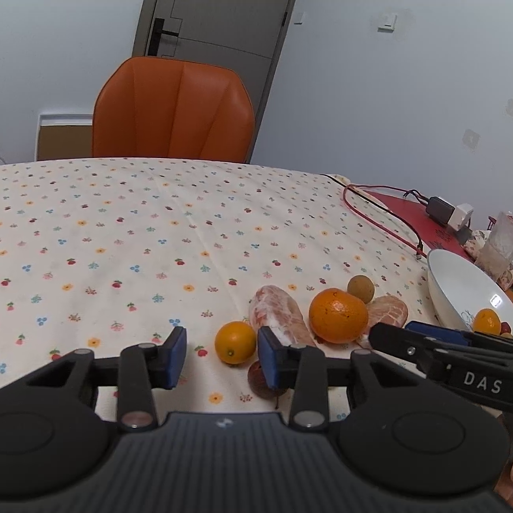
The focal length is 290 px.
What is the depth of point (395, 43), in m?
0.778
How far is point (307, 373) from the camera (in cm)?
8.3
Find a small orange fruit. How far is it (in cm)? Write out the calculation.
Location: (337, 316)
Opposite edges: (325, 341), (349, 293)
Size in pixels = sqrt((349 - 325)^2 + (341 - 293)^2) = 54 px
Physical size: about 3.8 cm
Distance from the camera = focal length * physical size / size in pixels = 290 * 3.8 / 54 = 20.4 cm
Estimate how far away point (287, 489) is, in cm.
4.0
